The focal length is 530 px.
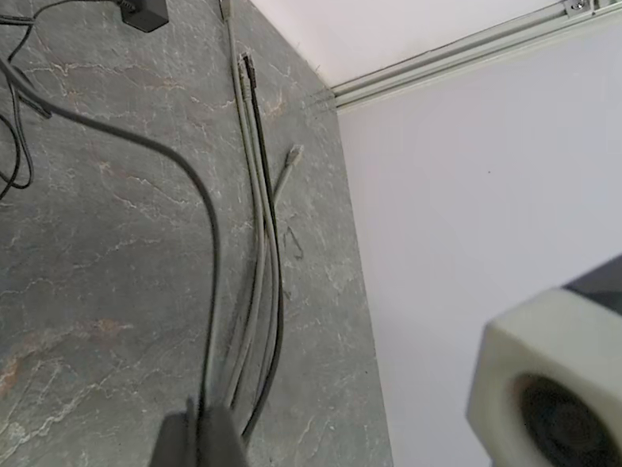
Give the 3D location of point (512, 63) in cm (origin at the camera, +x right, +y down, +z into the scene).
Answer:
(29.8, -25.1, 88.9)

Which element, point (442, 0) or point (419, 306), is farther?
point (419, 306)

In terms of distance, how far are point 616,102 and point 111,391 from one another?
30.52 inches

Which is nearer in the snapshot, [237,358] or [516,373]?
[516,373]

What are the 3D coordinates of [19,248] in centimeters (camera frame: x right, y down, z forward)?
(-16.2, 1.0, 27.7)

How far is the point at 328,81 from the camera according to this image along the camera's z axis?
943 mm

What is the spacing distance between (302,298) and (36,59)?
0.391 metres

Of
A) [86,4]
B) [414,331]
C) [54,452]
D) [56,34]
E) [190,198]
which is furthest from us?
[414,331]

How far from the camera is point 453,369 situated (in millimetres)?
825

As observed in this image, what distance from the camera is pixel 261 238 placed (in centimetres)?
54.4

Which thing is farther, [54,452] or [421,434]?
[421,434]

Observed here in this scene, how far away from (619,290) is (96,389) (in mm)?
280

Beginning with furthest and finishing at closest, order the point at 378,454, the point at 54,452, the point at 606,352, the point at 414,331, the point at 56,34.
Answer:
the point at 414,331 > the point at 378,454 > the point at 56,34 > the point at 54,452 > the point at 606,352

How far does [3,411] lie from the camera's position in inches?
10.11

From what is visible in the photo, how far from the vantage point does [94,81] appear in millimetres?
357

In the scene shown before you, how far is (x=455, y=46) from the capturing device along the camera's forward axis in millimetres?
902

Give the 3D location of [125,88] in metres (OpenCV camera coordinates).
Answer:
(-0.144, -0.105, 0.390)

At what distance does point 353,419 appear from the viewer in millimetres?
680

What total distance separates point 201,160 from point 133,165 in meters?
0.100

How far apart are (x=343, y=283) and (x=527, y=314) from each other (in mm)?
630

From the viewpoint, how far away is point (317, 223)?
2.344 feet

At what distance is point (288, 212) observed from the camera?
0.635m

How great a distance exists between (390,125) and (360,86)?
8.2 centimetres
